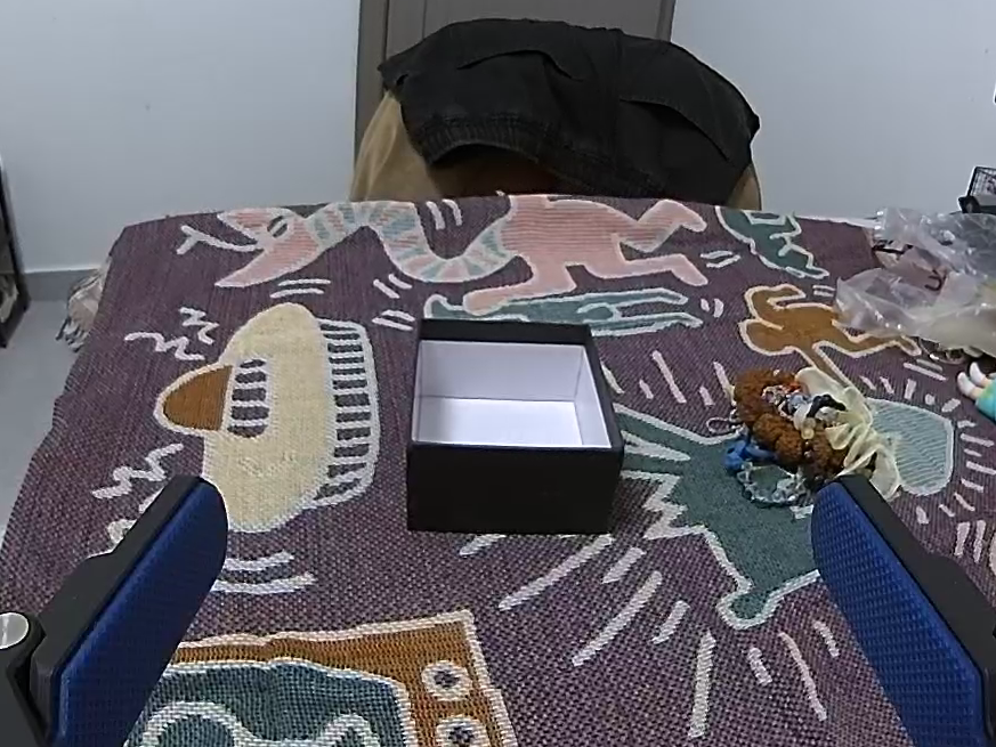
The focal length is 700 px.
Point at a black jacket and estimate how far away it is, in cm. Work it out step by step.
Position in the image: (625, 116)
Edges: (381, 72), (750, 138)
Size in pixels = sqrt((750 - 381)**2 + (138 - 72)**2) = 375 px
True size ~ 48.6 cm
Distance = focal length * true size / size in pixels = 700 * 48.6 / 375 = 90.7 cm
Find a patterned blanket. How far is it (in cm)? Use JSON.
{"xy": [632, 745], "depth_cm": 23.7}
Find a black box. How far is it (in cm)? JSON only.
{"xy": [474, 467], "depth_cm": 31.7}
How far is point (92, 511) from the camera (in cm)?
30.2
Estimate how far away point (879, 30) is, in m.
1.167
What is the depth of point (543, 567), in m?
0.323
